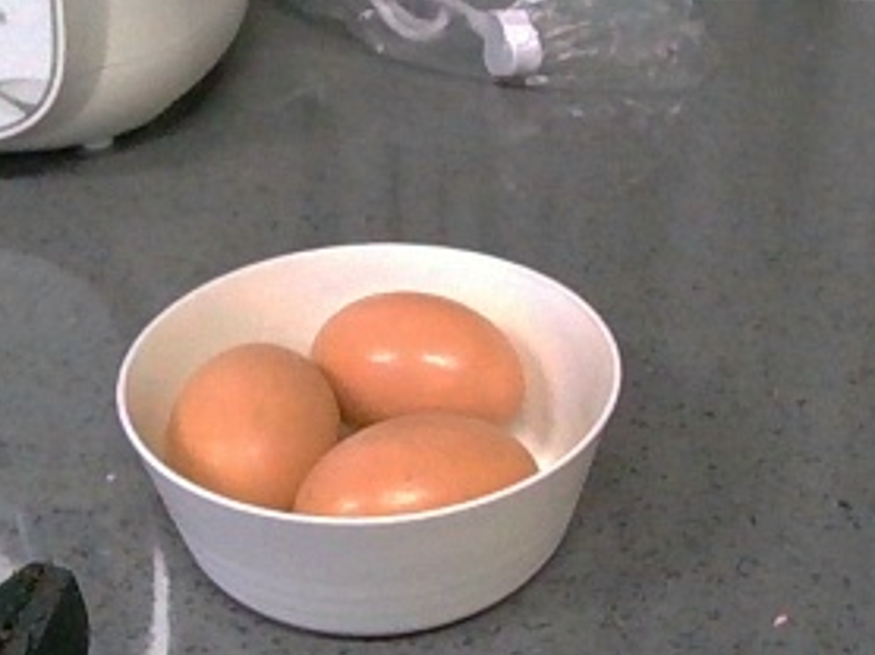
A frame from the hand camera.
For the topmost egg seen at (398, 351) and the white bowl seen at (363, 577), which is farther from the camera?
The topmost egg

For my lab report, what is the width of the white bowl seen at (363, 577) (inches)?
4in

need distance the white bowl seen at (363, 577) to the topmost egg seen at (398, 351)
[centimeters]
7cm

